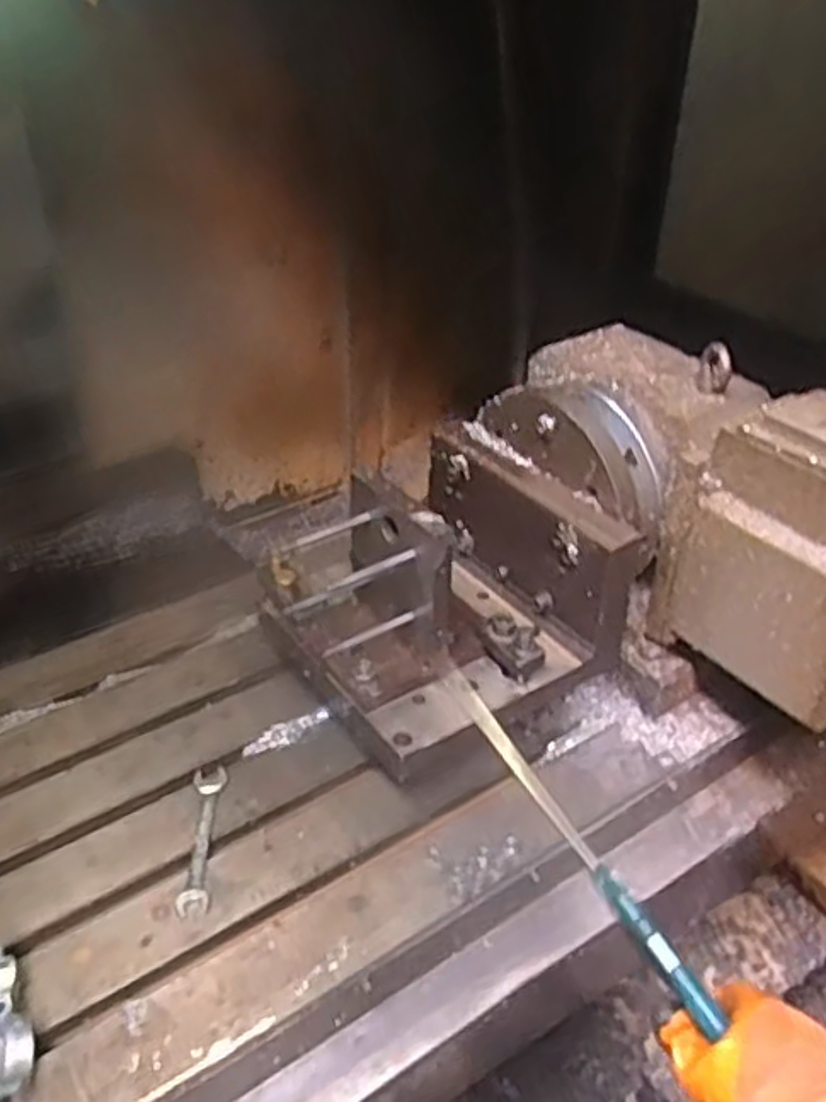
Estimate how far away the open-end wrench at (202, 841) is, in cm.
99.6
